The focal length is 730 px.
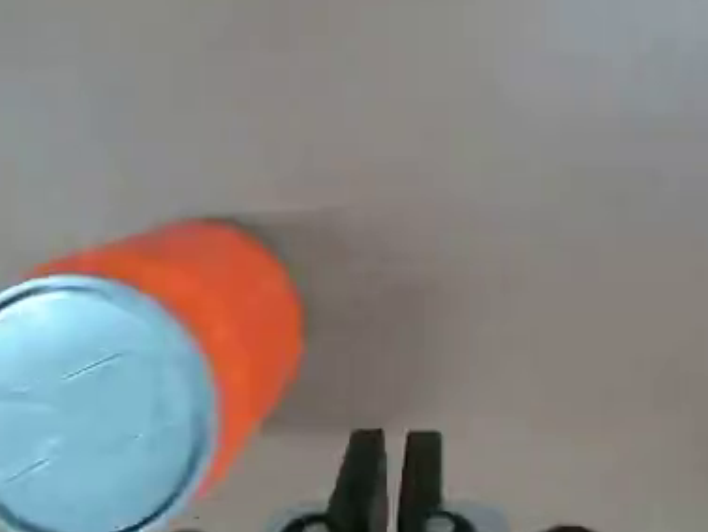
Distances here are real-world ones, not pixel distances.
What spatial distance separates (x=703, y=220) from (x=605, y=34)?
171mm

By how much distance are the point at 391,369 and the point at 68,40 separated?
15.00 inches

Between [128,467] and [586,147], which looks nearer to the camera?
[128,467]

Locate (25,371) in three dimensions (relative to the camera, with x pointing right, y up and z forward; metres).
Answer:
(-0.181, -0.057, 0.435)

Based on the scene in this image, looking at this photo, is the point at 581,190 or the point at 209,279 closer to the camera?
the point at 209,279

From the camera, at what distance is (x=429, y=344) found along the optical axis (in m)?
0.613

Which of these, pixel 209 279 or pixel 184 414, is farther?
pixel 209 279

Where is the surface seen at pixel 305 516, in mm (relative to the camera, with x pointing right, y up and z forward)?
(-7, -39, 118)

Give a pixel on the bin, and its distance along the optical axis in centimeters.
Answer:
(205,318), 44.3 centimeters

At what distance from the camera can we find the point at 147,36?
23.77 inches

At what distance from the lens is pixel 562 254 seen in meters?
0.584

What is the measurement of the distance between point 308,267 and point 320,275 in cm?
1.1

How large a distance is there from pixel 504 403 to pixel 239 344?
253 mm

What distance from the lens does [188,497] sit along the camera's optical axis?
43.5cm

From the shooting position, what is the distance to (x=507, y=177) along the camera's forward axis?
1.903ft

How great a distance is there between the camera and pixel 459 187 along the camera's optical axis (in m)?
0.587

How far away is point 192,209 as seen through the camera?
0.623 meters

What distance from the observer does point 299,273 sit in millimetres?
619
